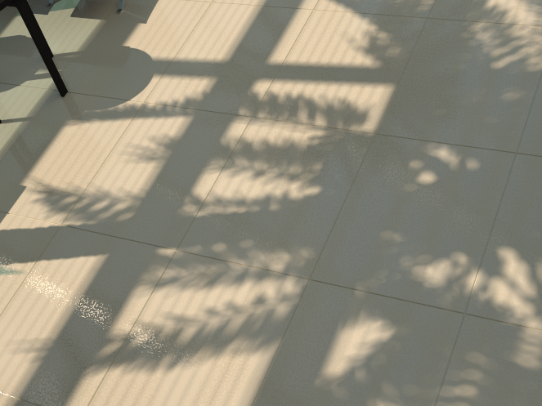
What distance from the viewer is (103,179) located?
183 inches

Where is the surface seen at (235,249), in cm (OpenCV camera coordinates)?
(-20, 26, 405)

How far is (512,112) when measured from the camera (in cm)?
441

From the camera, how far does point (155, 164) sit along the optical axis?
4643mm

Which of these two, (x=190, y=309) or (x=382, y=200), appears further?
(x=382, y=200)

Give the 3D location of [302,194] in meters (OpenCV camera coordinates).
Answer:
(0.18, -0.05, 4.25)

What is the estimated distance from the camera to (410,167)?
4241mm

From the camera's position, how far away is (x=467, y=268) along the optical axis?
3691 mm

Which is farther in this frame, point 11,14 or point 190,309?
point 11,14

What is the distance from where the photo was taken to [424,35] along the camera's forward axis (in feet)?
16.5

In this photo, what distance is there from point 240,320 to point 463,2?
284 centimetres

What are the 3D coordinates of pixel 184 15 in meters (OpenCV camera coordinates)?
(-0.66, -1.38, 5.71)

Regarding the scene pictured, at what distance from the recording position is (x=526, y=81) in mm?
4565

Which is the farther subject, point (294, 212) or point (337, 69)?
point (337, 69)

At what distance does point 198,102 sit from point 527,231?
7.64 ft

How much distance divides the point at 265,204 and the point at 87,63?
6.94 feet

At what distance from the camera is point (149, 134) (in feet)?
15.9

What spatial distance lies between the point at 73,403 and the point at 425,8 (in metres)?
3.54

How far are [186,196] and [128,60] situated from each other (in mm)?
1531

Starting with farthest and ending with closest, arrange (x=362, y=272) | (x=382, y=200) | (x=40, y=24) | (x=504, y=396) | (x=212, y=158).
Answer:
(x=40, y=24)
(x=212, y=158)
(x=382, y=200)
(x=362, y=272)
(x=504, y=396)

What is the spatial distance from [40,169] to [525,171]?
302cm

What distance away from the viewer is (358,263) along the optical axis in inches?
151

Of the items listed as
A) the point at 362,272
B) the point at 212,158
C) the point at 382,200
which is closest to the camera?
the point at 362,272
